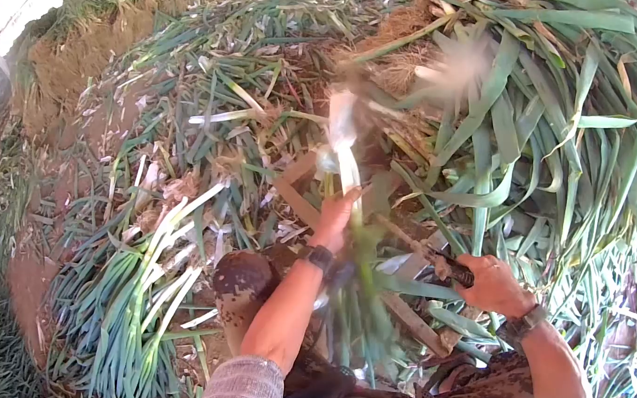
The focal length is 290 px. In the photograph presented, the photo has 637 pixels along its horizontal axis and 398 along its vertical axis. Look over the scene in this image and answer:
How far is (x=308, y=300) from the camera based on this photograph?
0.422m

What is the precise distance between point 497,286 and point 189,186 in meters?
0.948

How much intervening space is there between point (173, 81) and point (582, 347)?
2.220m

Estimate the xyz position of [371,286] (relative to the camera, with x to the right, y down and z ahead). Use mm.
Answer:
(96, 162, 507)

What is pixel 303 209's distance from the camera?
0.661 meters

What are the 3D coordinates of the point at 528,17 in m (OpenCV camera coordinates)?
(0.378, -0.353, 0.349)

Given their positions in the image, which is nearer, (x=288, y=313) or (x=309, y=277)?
(x=288, y=313)

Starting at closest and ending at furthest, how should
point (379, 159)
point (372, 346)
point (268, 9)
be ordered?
point (372, 346) < point (379, 159) < point (268, 9)

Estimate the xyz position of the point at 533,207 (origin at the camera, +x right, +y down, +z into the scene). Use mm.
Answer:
(445, 14, 477)

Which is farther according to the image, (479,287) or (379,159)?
(379,159)

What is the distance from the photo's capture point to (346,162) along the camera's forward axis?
58.4cm

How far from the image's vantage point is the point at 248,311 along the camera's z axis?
0.409 m

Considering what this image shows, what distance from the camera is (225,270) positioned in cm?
42.7

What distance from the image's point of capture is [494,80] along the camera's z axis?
0.368 metres

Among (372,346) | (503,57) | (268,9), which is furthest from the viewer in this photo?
(268,9)

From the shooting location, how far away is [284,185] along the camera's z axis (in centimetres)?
68.3

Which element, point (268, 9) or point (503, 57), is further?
point (268, 9)

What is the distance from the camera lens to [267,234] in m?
0.949

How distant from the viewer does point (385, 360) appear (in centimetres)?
75.4

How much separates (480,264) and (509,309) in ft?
0.288

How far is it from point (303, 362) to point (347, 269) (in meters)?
0.183

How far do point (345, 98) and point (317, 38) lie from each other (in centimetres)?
95.7

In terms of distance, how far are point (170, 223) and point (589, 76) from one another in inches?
43.91
